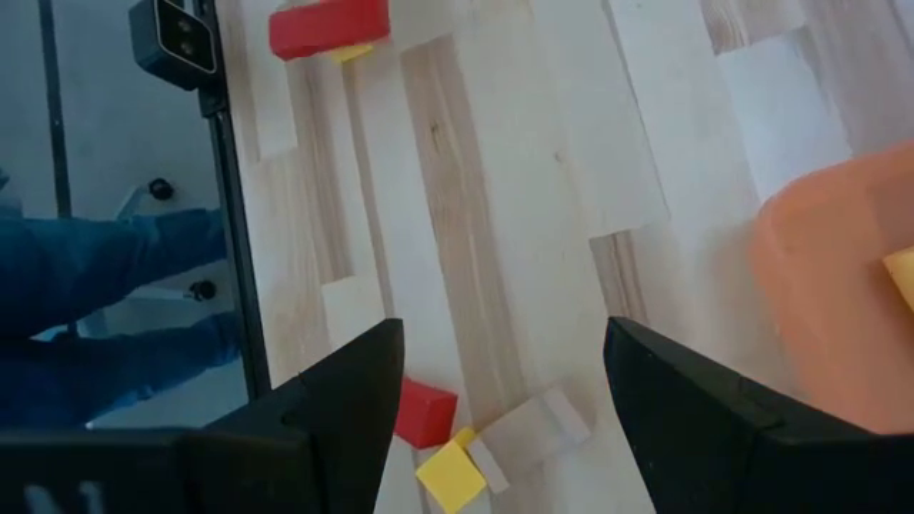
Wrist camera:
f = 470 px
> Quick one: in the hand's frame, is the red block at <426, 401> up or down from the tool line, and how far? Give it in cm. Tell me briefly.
It's 11.8 centimetres down.
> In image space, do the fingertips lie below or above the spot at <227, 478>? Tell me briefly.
The fingertips appear above the spot at <227, 478> in the image.
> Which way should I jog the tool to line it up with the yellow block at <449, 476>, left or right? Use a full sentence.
From the hand's current position, the yellow block at <449, 476> is to the left.
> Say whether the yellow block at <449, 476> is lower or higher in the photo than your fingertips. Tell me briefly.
The yellow block at <449, 476> is lower in the photo.
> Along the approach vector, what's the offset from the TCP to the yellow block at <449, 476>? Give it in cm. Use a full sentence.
Looking down the gripper's axis, the fingertips are behind the yellow block at <449, 476> by 9.8 centimetres.
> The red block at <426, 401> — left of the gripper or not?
yes
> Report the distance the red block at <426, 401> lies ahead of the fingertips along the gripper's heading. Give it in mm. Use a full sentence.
Projected onto the approach axis, the distance from the fingertips to the red block at <426, 401> comes to 130 millimetres.
